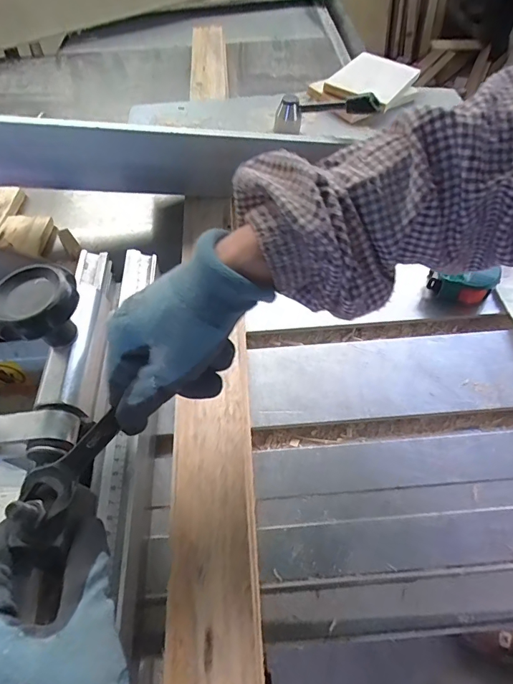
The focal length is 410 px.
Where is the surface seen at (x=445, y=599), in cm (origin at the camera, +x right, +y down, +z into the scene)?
(13.8, 18.8, 29.6)

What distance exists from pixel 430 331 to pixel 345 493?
0.690 feet

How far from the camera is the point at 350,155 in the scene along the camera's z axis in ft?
0.808

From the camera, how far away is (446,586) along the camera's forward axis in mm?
301

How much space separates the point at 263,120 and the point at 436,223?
0.374 metres

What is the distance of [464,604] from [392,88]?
2.423 ft

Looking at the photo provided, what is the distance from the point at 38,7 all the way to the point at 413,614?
114.3 cm

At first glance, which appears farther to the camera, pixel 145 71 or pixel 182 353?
pixel 145 71

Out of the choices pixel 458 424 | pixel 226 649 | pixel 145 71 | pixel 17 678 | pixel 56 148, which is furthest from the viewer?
pixel 145 71

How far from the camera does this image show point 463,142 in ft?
0.696

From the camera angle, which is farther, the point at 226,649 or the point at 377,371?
the point at 377,371

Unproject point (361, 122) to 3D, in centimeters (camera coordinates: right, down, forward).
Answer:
(13.8, -28.7, 53.2)

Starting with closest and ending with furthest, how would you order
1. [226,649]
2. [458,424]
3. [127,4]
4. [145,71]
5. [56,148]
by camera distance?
[226,649] → [458,424] → [56,148] → [145,71] → [127,4]

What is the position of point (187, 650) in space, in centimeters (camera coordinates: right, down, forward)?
(-4.4, 19.7, 25.9)

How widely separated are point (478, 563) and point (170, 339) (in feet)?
0.948

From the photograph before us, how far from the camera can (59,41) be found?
84.5 cm

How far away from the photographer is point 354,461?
1.163 feet

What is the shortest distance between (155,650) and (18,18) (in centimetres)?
107.6

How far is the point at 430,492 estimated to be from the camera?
33.9cm

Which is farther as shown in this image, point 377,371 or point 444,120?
point 377,371

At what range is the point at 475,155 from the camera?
0.213 metres

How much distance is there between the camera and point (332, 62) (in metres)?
0.781

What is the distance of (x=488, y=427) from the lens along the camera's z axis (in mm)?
386
